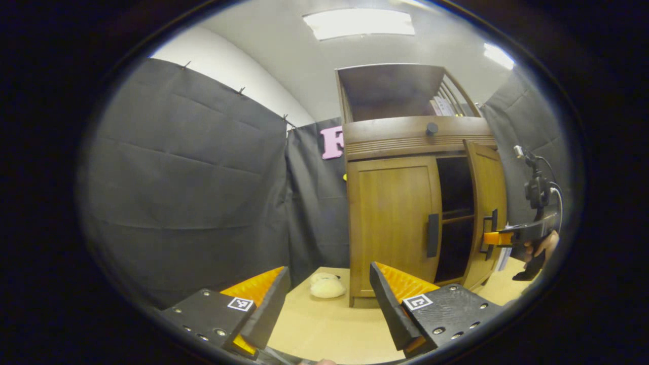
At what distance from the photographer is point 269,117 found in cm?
156.7

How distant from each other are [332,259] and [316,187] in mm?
786

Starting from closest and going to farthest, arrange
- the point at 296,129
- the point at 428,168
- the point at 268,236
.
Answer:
the point at 428,168
the point at 268,236
the point at 296,129

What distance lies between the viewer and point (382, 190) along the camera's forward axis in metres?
0.413

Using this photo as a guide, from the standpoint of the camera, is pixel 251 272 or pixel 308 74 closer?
pixel 251 272

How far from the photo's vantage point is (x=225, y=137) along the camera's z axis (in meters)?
1.024

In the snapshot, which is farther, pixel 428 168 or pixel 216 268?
pixel 216 268

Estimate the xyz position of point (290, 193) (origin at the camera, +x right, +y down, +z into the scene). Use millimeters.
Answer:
(-315, 80, 1493)

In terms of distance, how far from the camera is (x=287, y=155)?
5.205 ft

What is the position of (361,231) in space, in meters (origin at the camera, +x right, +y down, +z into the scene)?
(0.102, 0.140, 0.411)

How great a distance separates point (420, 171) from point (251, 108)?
1590 mm

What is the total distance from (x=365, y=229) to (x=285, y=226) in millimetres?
1110

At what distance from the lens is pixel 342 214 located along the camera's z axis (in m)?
1.403

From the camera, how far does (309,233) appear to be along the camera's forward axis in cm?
139.7

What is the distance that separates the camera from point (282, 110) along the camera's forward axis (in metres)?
1.840

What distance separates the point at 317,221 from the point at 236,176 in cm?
82.5

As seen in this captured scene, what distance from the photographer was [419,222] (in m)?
0.363
